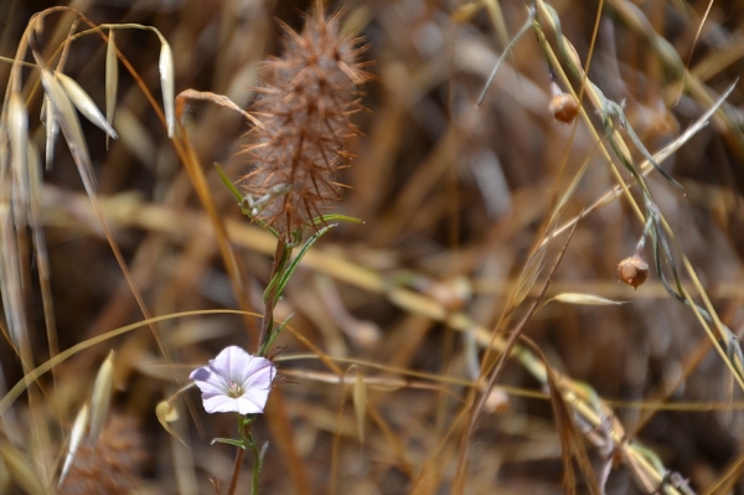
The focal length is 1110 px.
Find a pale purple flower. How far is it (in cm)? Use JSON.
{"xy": [234, 382], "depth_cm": 26.2}
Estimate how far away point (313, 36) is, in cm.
25.2
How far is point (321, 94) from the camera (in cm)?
25.0
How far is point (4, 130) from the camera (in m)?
0.285
